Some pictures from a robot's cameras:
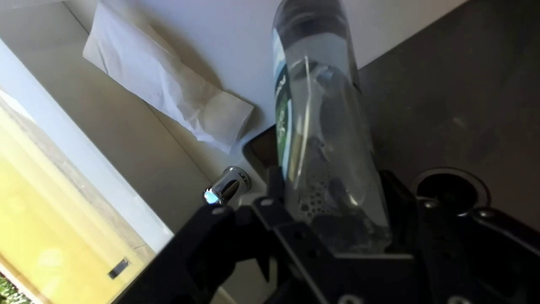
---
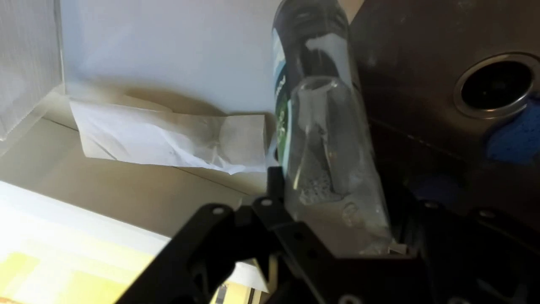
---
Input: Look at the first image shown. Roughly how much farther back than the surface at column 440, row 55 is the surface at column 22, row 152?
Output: 33.0 cm.
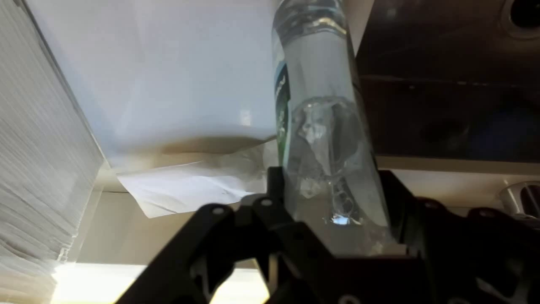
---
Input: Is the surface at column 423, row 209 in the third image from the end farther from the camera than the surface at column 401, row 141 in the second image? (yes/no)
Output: No.
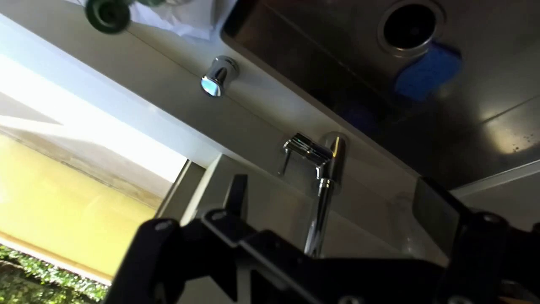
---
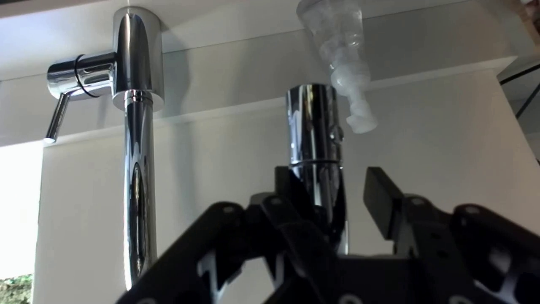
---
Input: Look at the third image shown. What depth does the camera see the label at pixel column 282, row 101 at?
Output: 17.4 cm.
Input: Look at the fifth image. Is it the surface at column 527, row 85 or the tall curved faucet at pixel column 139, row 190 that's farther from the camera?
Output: The surface at column 527, row 85.
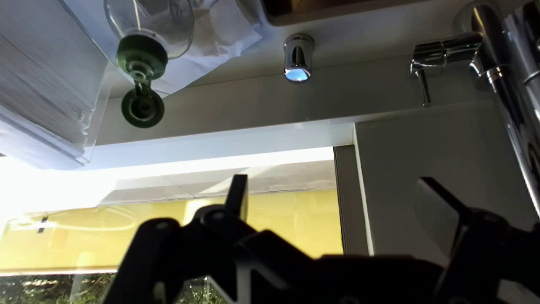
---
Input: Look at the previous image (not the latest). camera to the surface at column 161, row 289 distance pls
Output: 8.0 cm.
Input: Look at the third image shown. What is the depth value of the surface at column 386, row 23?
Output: 40.8 cm.
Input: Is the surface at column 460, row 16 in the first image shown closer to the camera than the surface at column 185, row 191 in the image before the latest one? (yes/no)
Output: Yes.
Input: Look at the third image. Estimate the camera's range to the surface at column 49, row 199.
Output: 27.7 cm.
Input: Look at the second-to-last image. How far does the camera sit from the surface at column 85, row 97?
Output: 36.0 cm.
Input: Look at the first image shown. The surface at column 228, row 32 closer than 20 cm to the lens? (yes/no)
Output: No.
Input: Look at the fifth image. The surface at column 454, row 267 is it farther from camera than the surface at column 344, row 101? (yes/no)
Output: No.
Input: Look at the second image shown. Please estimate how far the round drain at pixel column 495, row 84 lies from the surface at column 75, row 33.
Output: 54.4 cm.
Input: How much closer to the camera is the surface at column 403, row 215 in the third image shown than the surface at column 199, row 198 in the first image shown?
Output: 33.7 cm.
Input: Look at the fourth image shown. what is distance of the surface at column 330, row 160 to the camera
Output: 53.5 cm.
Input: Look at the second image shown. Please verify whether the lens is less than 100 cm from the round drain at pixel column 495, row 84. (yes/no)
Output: Yes.
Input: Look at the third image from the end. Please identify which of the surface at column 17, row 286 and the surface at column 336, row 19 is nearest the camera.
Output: The surface at column 336, row 19.
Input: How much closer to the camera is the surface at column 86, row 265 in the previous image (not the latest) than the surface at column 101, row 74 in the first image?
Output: 6.8 cm.
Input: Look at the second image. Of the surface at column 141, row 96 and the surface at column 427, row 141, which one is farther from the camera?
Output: The surface at column 427, row 141.
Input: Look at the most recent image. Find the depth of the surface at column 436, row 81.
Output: 46.1 cm.
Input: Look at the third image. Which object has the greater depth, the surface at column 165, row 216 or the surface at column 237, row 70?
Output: The surface at column 165, row 216.
